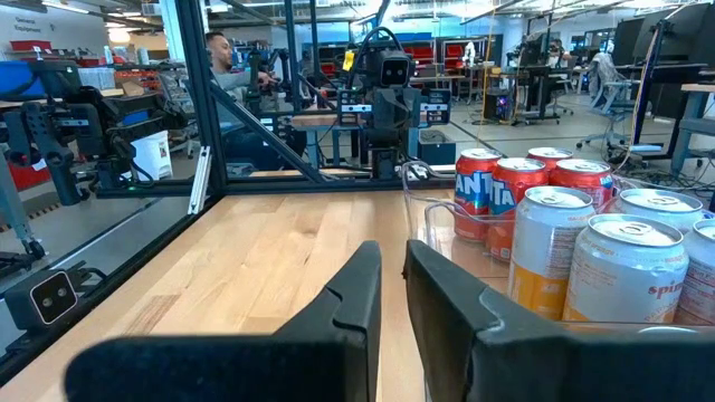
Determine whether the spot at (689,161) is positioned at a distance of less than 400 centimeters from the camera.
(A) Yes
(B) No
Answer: A
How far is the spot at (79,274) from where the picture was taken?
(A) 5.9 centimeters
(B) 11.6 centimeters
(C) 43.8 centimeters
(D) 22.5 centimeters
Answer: C
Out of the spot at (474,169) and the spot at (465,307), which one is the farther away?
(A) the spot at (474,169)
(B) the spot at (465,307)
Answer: A
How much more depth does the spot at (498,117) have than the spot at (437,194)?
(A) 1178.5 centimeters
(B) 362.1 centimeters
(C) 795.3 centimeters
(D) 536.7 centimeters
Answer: B
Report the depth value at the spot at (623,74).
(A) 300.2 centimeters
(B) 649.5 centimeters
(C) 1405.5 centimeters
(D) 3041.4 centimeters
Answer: A
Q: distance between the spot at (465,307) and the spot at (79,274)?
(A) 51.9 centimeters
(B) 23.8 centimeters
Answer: A
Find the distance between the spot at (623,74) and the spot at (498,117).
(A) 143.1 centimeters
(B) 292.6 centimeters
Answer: A
